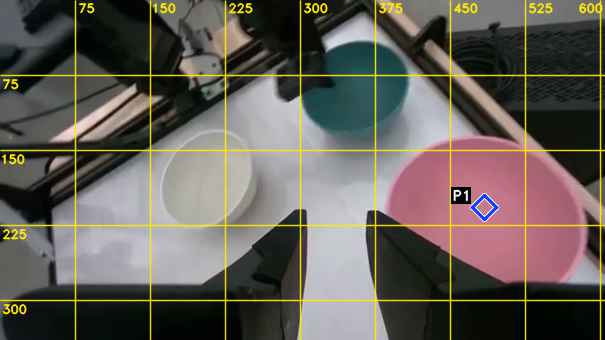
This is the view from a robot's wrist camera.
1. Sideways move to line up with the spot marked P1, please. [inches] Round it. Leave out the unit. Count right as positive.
+7
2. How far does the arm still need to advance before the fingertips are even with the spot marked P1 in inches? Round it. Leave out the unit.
7
